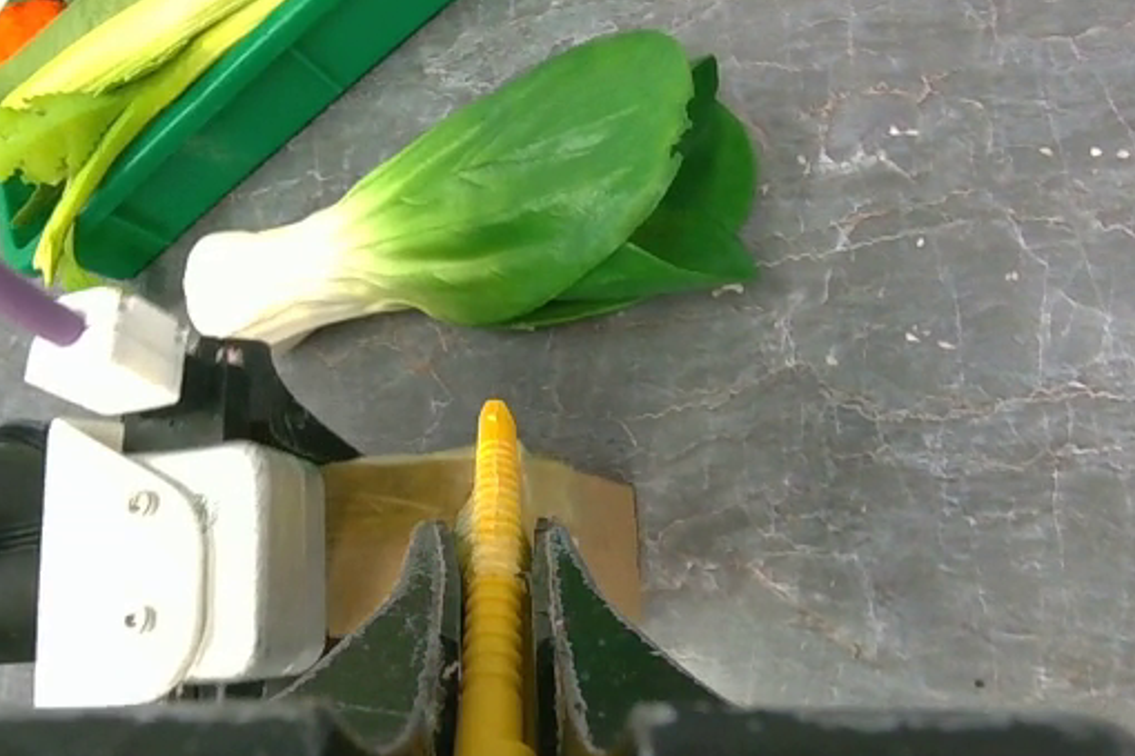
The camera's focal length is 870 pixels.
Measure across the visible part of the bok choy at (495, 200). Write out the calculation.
True size ≈ 23.6 cm
Opposite edges: (184, 273), (748, 141)
Size in pixels = sqrt((748 - 184)^2 + (273 - 141)^2) = 579 px
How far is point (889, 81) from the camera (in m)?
0.30
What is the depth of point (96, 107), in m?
0.38
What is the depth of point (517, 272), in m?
0.29
